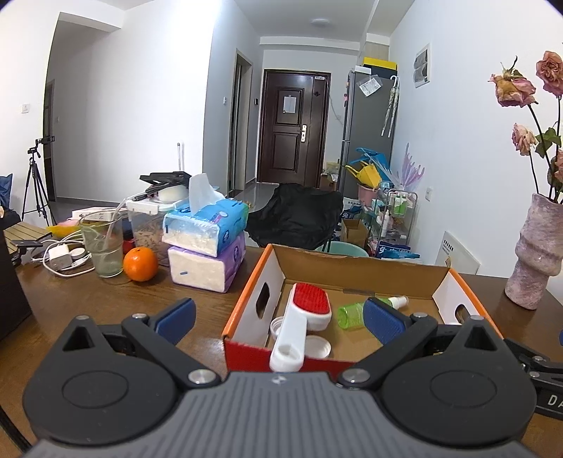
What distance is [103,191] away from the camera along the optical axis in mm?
2932

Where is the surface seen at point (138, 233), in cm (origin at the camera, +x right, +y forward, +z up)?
(-27.6, 46.3, 0.5)

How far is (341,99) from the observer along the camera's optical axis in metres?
4.070

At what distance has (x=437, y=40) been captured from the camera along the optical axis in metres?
1.292

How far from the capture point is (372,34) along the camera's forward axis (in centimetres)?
269.0

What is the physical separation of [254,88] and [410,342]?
4602 mm

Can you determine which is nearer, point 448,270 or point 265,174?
point 448,270

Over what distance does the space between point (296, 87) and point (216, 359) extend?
477.9 centimetres

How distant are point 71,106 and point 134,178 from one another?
1.712m

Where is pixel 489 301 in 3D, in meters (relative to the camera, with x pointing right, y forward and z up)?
(0.447, 0.419, -0.142)

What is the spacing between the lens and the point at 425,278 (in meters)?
0.417

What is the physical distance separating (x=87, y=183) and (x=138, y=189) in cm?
103.4

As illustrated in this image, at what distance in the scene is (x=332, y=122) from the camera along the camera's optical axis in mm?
4302

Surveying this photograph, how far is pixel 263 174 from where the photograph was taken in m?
4.854

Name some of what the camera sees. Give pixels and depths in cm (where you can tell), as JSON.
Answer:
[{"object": "cardboard box", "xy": [355, 273], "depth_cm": 43.5}, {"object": "glass", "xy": [102, 247]}, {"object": "green spray bottle", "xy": [352, 312], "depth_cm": 35.1}, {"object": "black folding chair", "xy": [296, 215], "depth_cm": 175.4}, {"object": "lint brush", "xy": [303, 317], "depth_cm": 28.3}]

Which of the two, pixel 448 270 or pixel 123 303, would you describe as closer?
pixel 123 303

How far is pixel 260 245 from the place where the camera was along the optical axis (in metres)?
1.529

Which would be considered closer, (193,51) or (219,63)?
(193,51)
